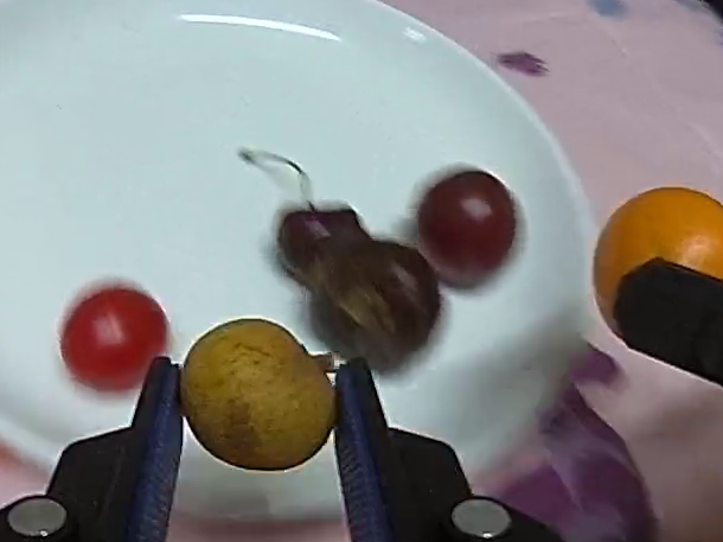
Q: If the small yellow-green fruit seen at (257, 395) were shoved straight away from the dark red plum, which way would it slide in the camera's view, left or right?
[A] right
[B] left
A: B
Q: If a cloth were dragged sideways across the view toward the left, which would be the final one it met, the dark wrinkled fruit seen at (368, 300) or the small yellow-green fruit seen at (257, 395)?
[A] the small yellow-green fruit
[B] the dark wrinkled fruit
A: A
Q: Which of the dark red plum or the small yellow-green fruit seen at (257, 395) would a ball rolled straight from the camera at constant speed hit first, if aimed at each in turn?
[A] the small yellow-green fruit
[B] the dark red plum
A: A
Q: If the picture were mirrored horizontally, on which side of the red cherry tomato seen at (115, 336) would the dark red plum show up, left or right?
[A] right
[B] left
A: B
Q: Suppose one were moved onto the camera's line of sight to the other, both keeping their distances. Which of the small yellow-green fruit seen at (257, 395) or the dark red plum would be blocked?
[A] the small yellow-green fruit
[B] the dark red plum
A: B
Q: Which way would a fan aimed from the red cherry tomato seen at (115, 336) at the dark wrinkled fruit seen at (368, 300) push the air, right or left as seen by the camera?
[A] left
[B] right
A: B
